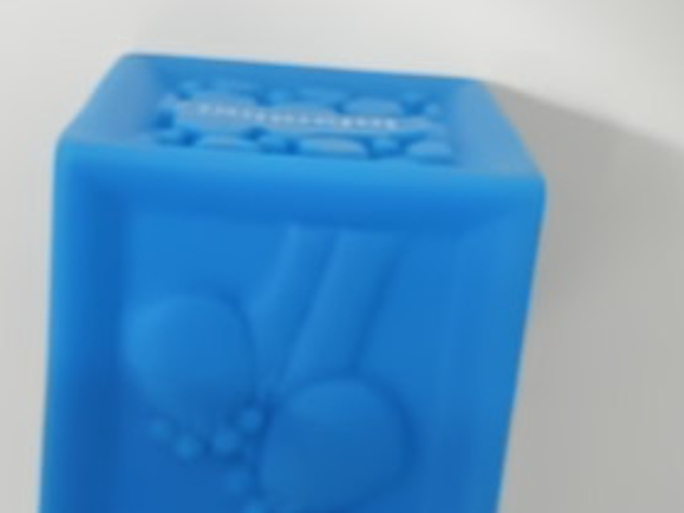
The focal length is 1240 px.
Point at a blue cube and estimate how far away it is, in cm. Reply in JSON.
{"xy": [297, 246], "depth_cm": 14.3}
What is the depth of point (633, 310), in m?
0.20
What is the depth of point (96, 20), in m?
0.18
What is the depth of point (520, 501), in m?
0.21
